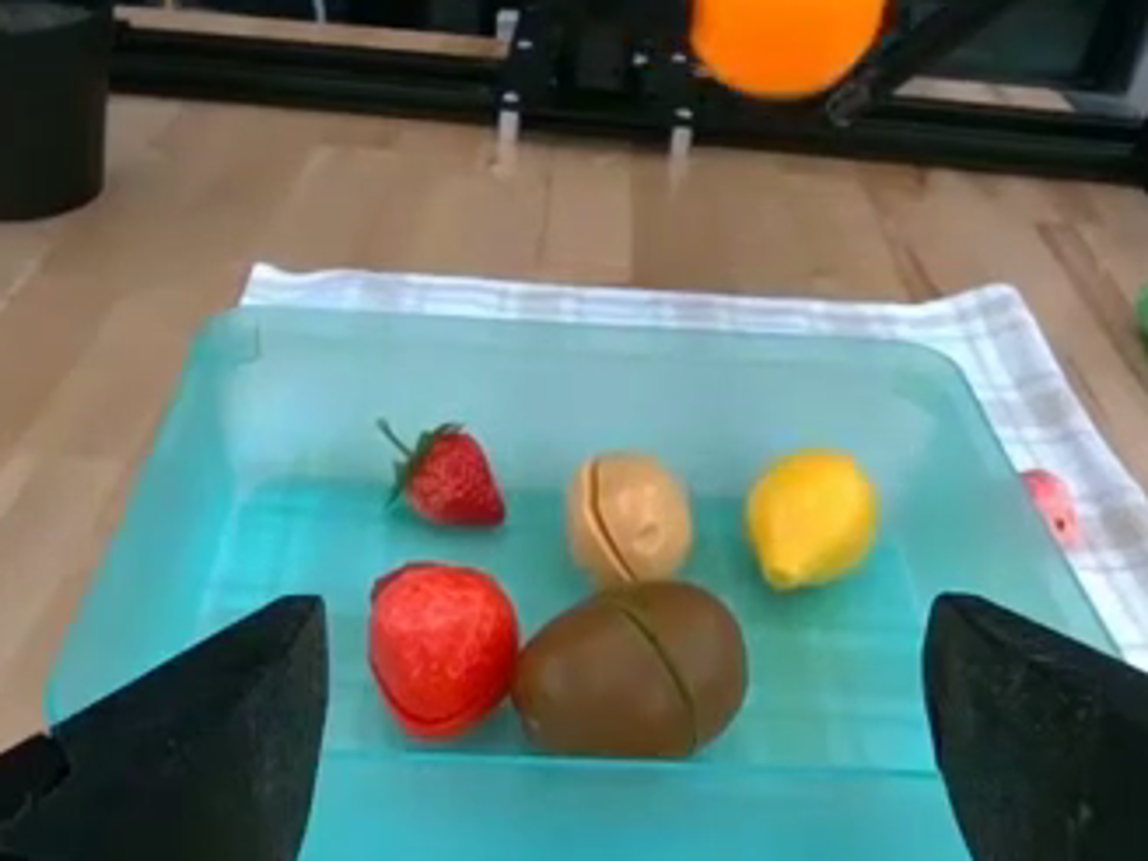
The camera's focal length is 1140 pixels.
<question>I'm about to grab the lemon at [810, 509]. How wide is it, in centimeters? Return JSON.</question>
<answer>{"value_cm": 4.3}</answer>
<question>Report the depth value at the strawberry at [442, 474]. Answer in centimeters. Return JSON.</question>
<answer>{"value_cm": 38.8}</answer>
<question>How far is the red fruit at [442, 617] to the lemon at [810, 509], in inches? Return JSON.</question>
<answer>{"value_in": 5.2}</answer>
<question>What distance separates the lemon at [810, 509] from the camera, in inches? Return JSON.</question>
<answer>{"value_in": 14.4}</answer>
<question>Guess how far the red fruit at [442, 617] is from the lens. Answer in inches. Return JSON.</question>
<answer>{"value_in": 12.1}</answer>
